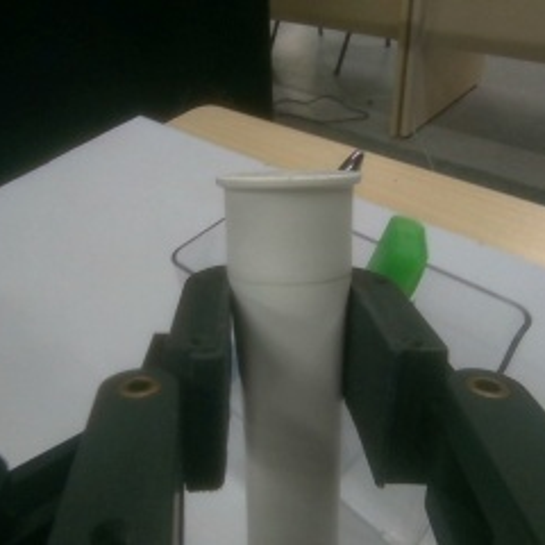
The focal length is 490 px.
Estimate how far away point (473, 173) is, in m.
1.567
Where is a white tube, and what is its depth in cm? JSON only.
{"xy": [287, 207], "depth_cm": 8.0}
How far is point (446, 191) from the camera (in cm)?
42.7
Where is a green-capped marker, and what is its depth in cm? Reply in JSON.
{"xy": [398, 260], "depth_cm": 17.1}
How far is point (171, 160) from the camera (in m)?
0.477
